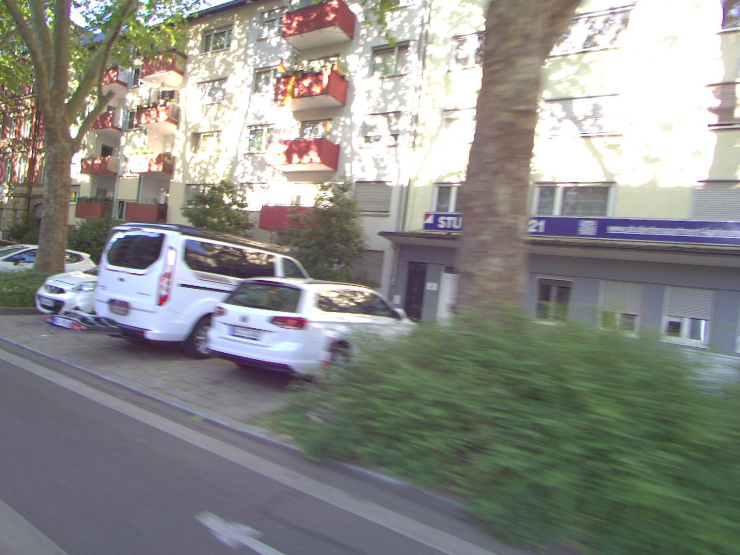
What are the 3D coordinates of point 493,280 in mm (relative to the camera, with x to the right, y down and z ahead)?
(1469, 31, 5490)

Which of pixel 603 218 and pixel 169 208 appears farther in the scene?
pixel 169 208

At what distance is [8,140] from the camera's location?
119 ft

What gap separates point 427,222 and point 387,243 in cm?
289

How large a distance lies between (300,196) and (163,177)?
10712 millimetres

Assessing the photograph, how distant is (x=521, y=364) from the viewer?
162 inches

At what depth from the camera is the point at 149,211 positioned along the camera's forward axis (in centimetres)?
2566

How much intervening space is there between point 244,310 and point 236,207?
18433 millimetres

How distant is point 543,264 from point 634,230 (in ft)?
9.97

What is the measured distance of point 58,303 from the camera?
8.50 m

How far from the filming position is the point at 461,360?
400cm

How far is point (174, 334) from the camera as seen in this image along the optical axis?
273 inches

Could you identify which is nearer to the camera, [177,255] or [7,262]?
[177,255]

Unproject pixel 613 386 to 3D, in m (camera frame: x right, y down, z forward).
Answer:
(2.10, 0.91, 3.98)

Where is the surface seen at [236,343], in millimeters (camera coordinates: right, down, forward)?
(-1737, 835, 5881)

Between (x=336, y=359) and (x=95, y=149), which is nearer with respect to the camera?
(x=336, y=359)

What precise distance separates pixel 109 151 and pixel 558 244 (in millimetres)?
30247

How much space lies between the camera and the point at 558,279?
15356 millimetres

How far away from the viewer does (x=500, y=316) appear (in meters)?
4.96

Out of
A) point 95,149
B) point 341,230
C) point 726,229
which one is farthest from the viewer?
point 95,149

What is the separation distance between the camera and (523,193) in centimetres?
557

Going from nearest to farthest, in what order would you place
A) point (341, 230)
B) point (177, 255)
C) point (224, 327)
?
point (224, 327)
point (177, 255)
point (341, 230)

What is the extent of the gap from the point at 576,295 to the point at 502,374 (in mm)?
12367
